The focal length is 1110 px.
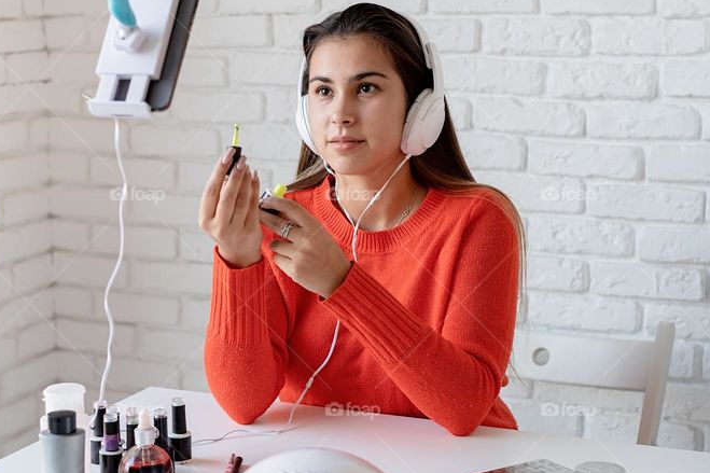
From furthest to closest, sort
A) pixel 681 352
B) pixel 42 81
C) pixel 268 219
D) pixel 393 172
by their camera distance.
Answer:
pixel 42 81 > pixel 681 352 > pixel 393 172 > pixel 268 219

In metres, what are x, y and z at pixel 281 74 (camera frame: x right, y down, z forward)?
(-0.16, -0.34, 2.35)

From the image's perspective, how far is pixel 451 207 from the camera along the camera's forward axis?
1.73 metres

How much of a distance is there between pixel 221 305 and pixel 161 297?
964 mm

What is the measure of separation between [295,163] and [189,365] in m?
0.56

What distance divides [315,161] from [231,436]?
56 cm

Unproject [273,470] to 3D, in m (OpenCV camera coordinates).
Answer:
(-0.08, 0.23, 1.09)

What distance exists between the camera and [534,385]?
2.25 metres

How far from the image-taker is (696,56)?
2018 mm

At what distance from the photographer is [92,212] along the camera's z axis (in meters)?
2.58

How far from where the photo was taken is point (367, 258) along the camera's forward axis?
5.72 ft

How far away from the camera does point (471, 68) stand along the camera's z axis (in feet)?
7.20

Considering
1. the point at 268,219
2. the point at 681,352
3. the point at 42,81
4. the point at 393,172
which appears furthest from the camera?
the point at 42,81

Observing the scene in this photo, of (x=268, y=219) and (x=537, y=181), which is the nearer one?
(x=268, y=219)

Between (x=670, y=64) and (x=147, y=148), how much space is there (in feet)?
3.81

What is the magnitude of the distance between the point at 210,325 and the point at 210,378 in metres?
0.10

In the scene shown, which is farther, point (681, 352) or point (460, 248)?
point (681, 352)

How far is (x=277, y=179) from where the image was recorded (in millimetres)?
2392

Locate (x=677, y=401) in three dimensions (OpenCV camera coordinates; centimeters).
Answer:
(61, 31, 212)

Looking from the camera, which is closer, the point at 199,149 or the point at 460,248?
the point at 460,248

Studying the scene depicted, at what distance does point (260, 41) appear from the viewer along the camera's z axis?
236 cm

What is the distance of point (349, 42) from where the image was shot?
5.59 feet

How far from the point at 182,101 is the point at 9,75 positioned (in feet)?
1.28
